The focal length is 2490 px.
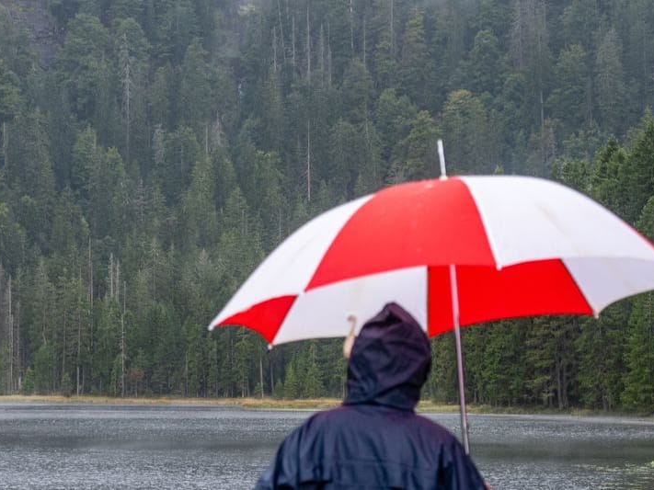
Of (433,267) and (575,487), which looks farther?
(575,487)

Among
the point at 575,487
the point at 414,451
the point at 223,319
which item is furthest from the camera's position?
the point at 575,487

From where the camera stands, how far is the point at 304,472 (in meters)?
11.3

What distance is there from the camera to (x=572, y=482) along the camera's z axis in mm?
79589

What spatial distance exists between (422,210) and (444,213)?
134mm

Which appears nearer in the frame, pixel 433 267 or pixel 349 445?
pixel 349 445

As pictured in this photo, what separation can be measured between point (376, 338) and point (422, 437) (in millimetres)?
530

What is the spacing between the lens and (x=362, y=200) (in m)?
14.8

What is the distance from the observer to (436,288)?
16.6 meters

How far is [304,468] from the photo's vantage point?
37.1 feet

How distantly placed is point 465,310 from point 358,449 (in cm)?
509

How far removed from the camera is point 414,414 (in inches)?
450

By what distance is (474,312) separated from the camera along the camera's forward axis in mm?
16194

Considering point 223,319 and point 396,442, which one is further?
point 223,319

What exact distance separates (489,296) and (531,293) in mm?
281

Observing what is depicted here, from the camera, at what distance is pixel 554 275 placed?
631 inches

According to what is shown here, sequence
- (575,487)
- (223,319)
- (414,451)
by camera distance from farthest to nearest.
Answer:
(575,487) → (223,319) → (414,451)

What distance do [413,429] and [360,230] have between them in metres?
2.75

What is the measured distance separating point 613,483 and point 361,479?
6604 centimetres

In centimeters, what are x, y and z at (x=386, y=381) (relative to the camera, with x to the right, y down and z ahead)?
(27, 62, 1123)

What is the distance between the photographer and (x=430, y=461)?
11.1m

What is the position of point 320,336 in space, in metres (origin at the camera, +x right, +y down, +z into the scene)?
(-0.04, 0.57, 15.41)

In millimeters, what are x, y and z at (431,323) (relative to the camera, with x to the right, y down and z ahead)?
(695, 519, 16518)
